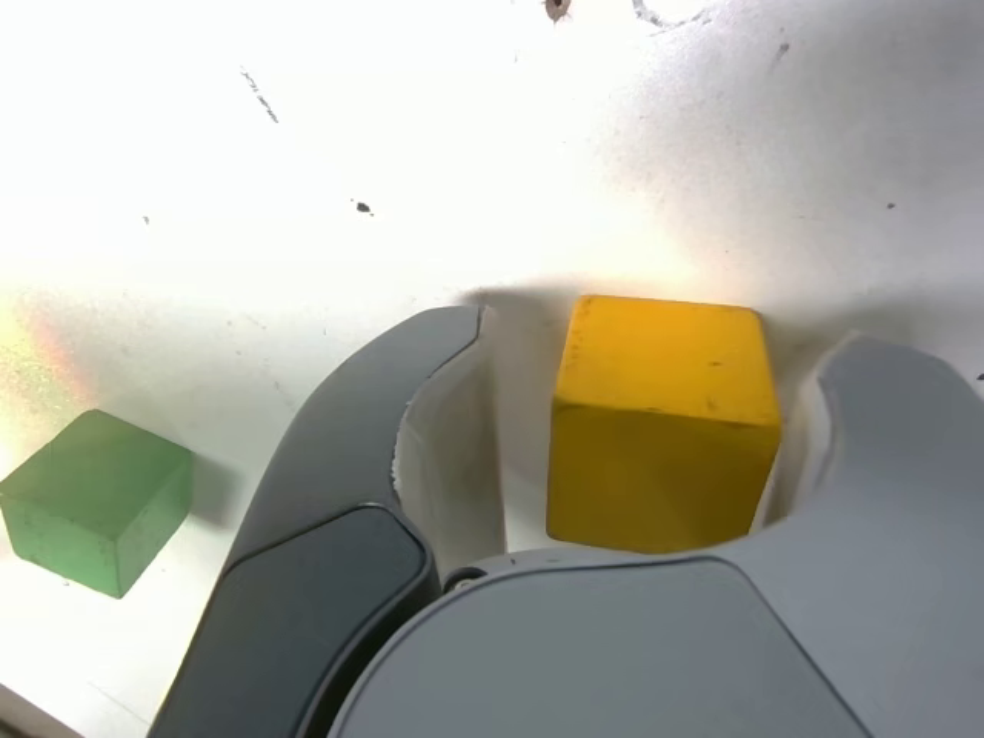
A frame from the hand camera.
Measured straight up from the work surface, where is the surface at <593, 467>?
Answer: It's 4.5 cm up.
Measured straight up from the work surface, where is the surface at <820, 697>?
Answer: It's 9.5 cm up.
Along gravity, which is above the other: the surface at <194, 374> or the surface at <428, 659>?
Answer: The surface at <428, 659> is higher.
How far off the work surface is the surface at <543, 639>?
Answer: Its height is 9.4 cm.
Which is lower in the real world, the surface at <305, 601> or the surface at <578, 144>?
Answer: The surface at <578, 144> is lower.
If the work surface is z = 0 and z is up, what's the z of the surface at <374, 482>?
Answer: Its height is 7.5 cm.
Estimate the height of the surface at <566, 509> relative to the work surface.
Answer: Its height is 4.6 cm.
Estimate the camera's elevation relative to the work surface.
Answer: It's 12.4 cm up.
